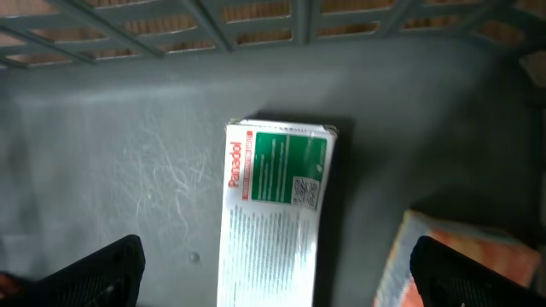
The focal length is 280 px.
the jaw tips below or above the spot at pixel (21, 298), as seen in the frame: above
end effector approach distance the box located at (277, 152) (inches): 2
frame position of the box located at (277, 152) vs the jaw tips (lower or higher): higher
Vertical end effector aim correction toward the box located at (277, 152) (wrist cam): up
